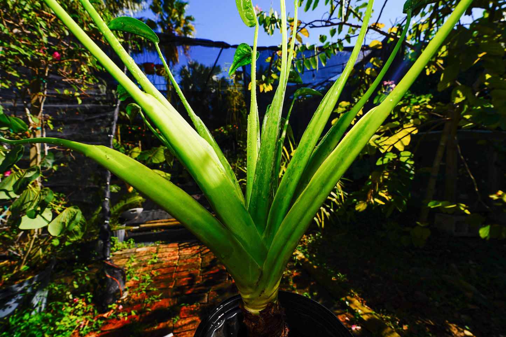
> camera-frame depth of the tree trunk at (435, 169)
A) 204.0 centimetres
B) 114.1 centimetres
B)
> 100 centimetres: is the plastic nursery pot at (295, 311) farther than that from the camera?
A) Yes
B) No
B)
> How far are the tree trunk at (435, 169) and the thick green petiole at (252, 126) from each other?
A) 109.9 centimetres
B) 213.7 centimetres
A)
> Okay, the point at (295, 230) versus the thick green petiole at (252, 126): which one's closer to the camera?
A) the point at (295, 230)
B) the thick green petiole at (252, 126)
A)
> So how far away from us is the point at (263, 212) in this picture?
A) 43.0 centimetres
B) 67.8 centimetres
A)
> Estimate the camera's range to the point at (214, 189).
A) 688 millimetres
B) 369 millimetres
B)
